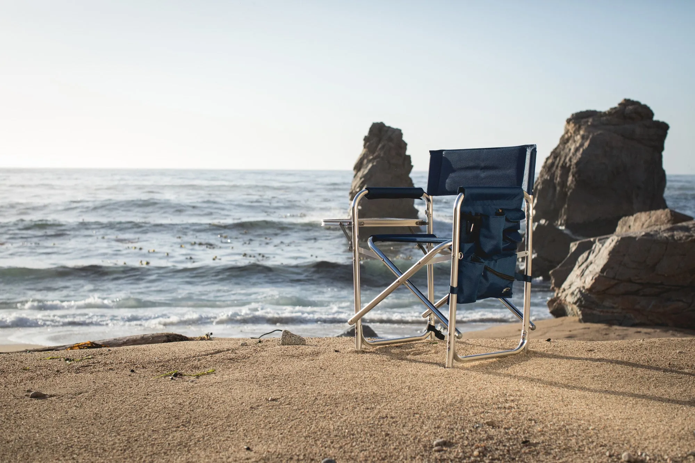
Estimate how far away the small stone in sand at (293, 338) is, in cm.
398.2
